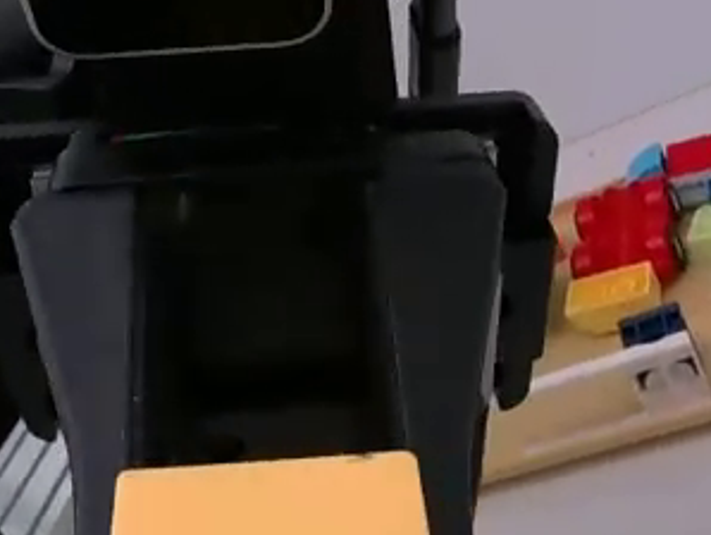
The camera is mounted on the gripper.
Input: Can you tell how far point [640, 428] is from the camera?
A) 0.223 m
B) 0.109 m
C) 0.453 m
Output: C)
Input: is point [110, 495] nearer to camera compared to point [161, 352]
A) Yes
B) No
Output: A)
Input: What's the range from the camera to point [418, 297]?
A) 0.129 m
B) 0.058 m
Output: A)
Input: What is the distance between the camera and point [478, 354]?
A) 0.064 m
B) 0.123 m
Output: B)
Input: What's the depth to point [96, 390]?
A) 0.186 m
B) 0.295 m
C) 0.469 m
D) 0.117 m
Output: D)
Input: How far off is point [53, 316] from whoever took this picture?
A) 0.732 m
B) 0.124 m
C) 0.405 m
D) 0.224 m
Output: B)
